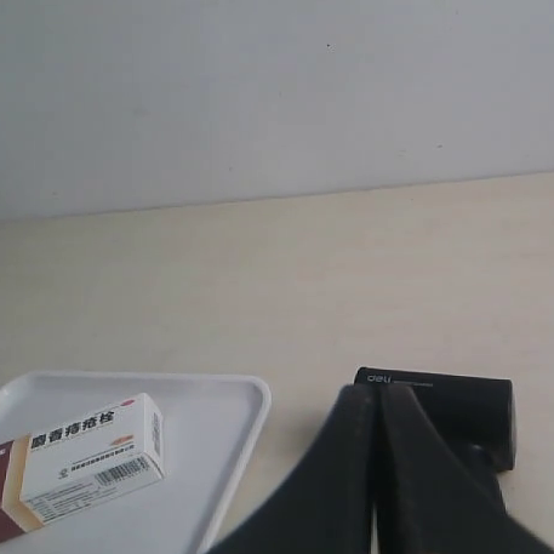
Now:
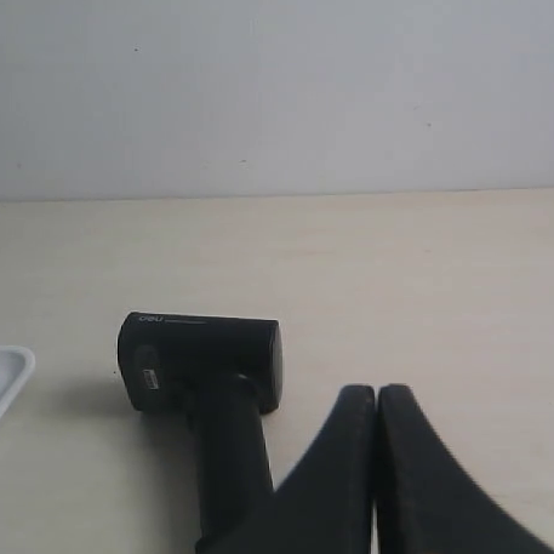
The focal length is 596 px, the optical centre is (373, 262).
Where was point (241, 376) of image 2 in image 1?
[476, 447]
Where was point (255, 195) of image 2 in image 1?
[453, 183]
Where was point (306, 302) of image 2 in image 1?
[525, 323]
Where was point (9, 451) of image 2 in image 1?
[261, 494]
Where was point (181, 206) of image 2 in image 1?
[379, 202]
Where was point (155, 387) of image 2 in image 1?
hidden
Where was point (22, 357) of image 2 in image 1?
[259, 389]
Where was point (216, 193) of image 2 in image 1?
[412, 183]
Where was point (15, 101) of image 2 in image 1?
[221, 114]
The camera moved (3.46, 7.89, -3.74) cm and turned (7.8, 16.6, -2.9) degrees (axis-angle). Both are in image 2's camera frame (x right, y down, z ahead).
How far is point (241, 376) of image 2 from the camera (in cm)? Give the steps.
In image 1: (476, 447)
Lens distortion: small
With the camera's turn undone = (476, 447) rotated by (-7.8, -16.6, 2.9) degrees = (291, 540)
Disparity in y = 540 − 376 = 164 px
Pixels from centre = 540 − 262 = 278 px
Depth = (focal length × move down − pixels from centre × move ahead) / disparity = (596 × 7.89 − 278 × (-3.74)) / 164 = (4702.44 − (-1039.72)) / 164 = 5742.16 / 164 = 35.0 cm
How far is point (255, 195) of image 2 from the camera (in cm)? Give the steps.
In image 1: (453, 183)
Lens distortion: small
With the camera's turn undone = (453, 183) rotated by (-7.8, -16.6, 2.9) degrees = (281, 265)
Disparity in y = 265 − 195 = 70 px
Pixels from centre = 265 − 262 = 3 px
Depth = (focal length × move down − pixels from centre × move ahead) / disparity = (596 × 7.89 − 3 × (-3.74)) / 70 = (4702.44 − (-11.22)) / 70 = 4713.66 / 70 = 67.3 cm
